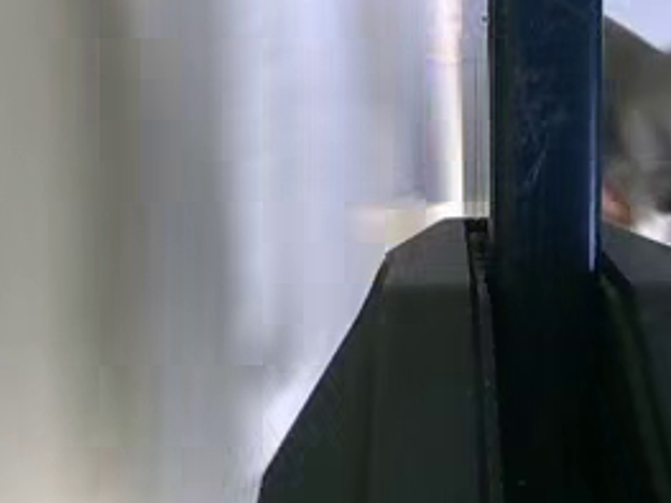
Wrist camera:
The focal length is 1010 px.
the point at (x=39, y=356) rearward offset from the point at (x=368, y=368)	8.5 cm.
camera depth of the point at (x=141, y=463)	18.4 cm.
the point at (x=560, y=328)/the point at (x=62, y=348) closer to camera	The point at (x=560, y=328).
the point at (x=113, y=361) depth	17.8 cm.
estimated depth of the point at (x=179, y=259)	19.7 cm.
